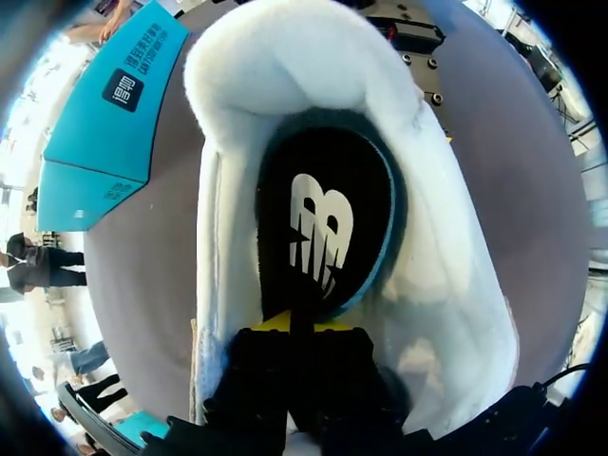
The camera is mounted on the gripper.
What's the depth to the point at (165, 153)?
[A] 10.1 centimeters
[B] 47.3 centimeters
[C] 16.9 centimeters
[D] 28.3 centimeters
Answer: C
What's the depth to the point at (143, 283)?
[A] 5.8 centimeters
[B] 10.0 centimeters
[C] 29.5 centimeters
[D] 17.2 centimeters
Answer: D
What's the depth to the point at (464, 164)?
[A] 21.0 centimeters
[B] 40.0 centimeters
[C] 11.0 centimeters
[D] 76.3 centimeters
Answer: C
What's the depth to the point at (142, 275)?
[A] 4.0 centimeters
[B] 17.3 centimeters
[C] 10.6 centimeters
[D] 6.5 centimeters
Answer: B
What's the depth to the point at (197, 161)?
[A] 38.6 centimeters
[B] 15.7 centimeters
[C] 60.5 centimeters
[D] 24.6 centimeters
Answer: B
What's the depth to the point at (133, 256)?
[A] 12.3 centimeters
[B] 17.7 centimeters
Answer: B
